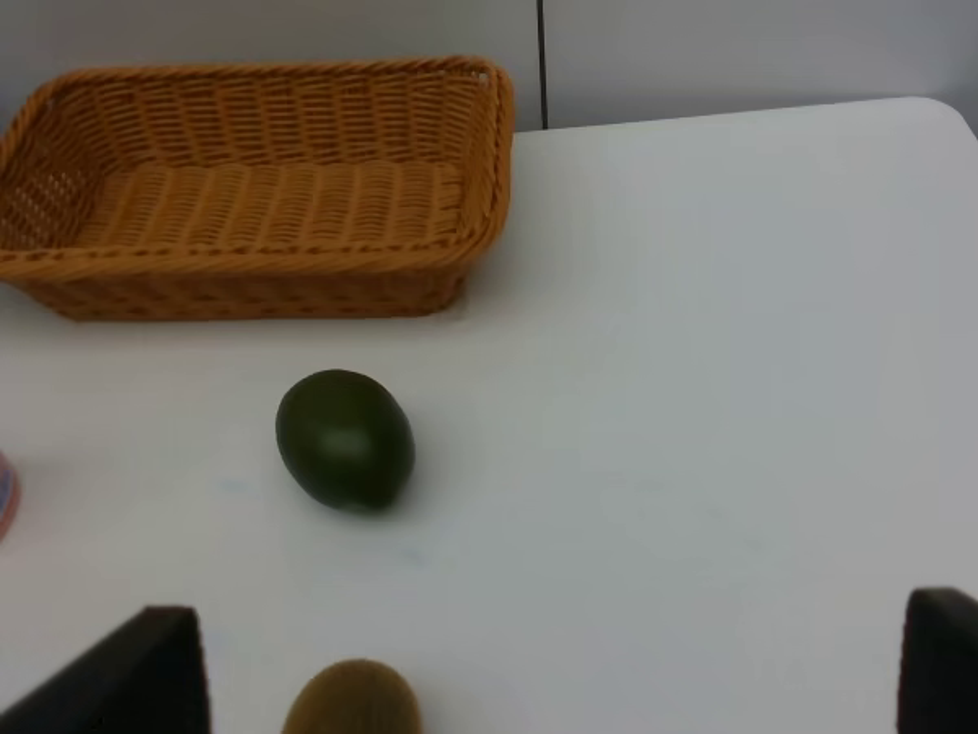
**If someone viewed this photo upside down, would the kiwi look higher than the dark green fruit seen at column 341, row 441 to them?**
yes

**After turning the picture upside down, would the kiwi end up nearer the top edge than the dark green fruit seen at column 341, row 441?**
yes

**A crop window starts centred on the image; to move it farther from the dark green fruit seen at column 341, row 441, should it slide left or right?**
right

